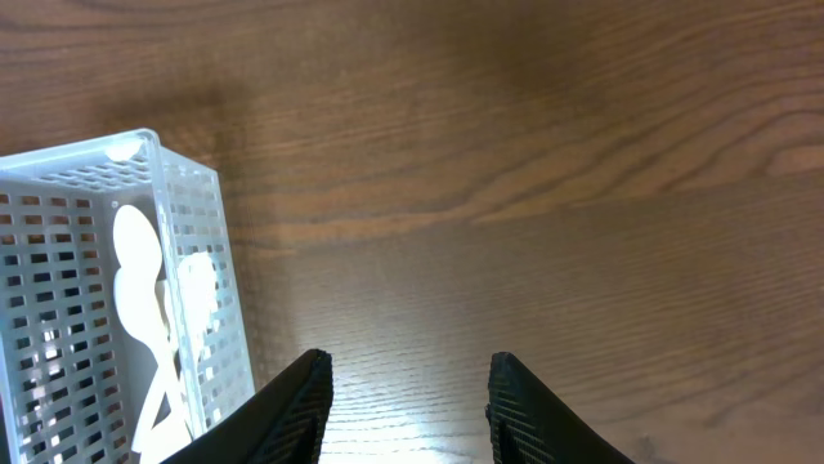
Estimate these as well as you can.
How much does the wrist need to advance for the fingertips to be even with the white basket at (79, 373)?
About 15.5 cm
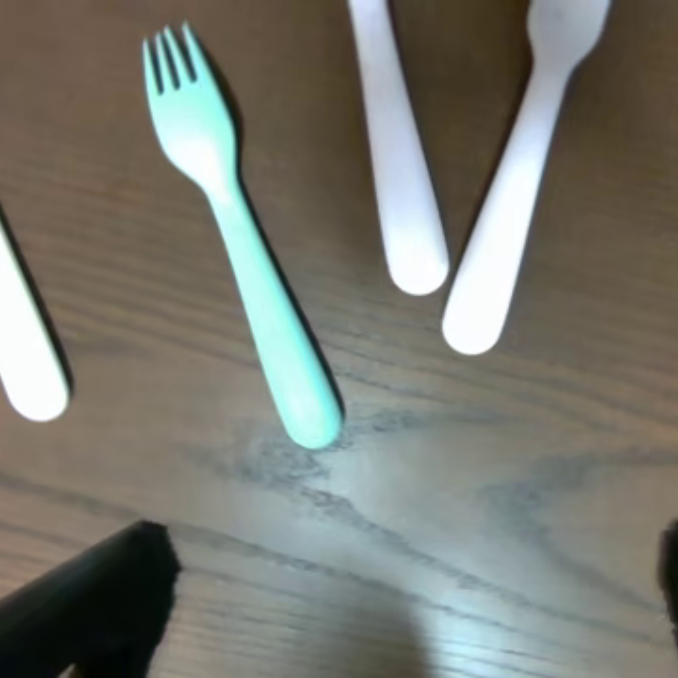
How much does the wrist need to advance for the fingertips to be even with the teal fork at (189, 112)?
About 15.1 cm
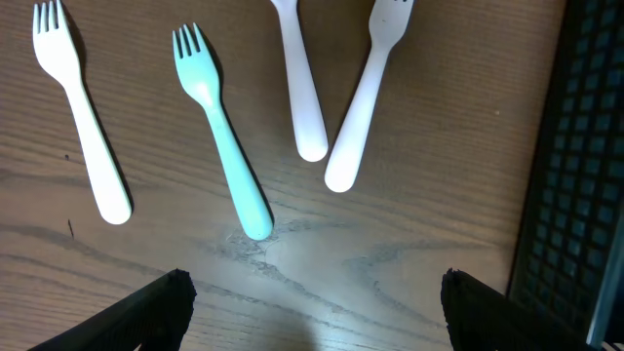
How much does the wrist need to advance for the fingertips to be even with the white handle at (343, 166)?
About 13.7 cm
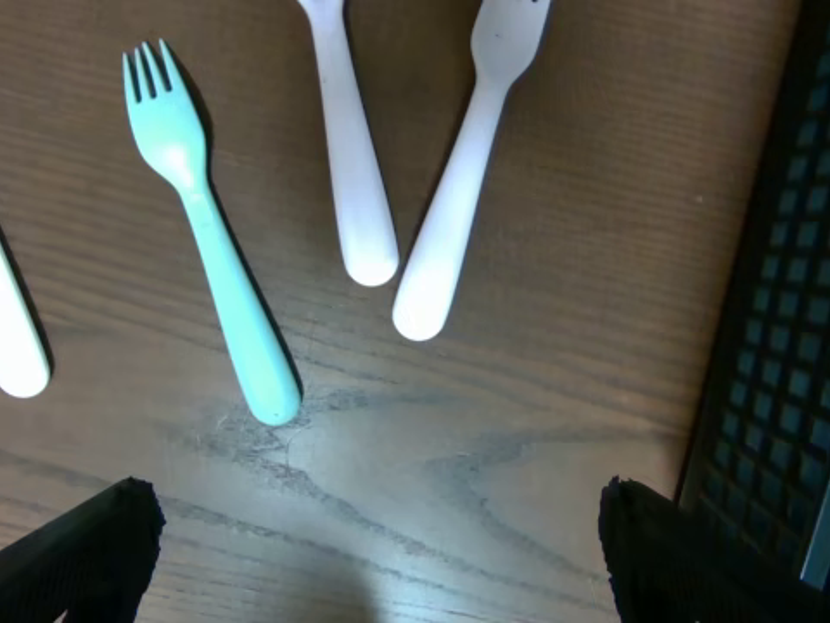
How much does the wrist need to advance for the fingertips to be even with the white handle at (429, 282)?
About 13.8 cm
